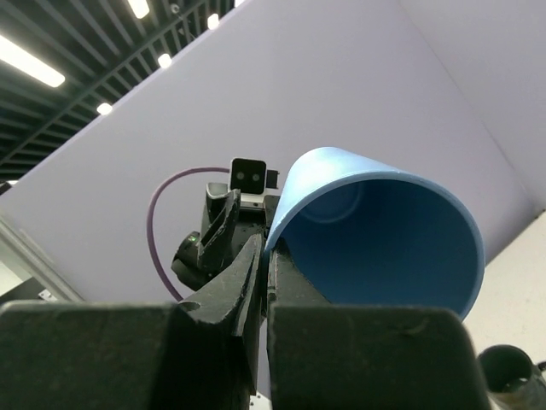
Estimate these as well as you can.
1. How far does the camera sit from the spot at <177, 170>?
Looks like 74.7 centimeters.
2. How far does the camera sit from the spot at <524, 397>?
Looks like 50.2 centimeters.
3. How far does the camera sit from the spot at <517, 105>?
Looks like 75.3 centimeters.
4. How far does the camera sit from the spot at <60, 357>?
Looks like 3.1 centimeters.
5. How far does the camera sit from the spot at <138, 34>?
Looks like 279.6 centimeters.
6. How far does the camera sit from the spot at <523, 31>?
Looks like 63.3 centimeters.
